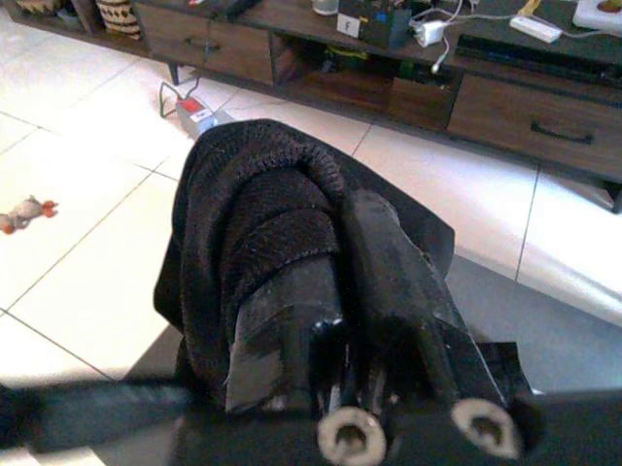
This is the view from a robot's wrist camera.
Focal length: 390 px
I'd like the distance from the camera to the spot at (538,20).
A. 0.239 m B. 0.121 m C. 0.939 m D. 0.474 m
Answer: C
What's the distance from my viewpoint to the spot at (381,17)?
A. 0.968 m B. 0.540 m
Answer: A
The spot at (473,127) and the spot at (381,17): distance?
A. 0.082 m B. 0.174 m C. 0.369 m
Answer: C
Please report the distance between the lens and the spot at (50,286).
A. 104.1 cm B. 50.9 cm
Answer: A
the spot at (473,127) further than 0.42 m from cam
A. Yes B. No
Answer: A
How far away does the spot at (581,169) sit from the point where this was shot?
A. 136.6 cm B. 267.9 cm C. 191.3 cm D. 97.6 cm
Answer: D
